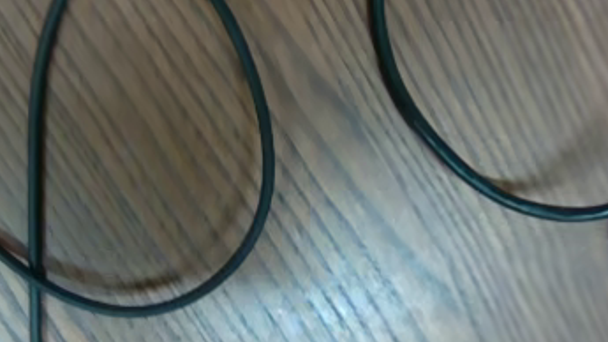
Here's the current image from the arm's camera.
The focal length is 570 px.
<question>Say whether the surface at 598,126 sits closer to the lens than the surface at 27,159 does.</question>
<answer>Nope.</answer>
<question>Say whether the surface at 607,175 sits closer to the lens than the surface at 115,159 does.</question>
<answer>Nope.</answer>
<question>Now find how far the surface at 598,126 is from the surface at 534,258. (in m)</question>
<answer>Measured in 3D, the distance from the surface at 534,258 to the surface at 598,126 is 0.053 m.</answer>
